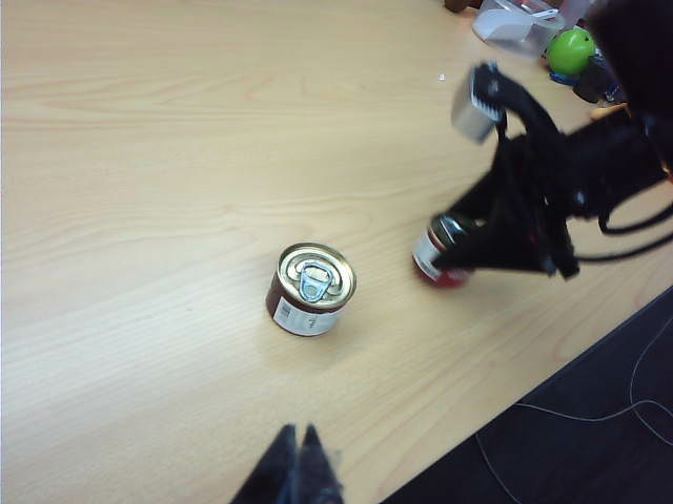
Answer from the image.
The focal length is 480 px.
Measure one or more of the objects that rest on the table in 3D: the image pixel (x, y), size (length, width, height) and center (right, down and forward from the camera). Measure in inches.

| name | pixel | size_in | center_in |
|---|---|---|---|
| small tin can | [311, 285] | [2.0, 2.0, 1.7] | [-0.8, 1.1, 12.9] |

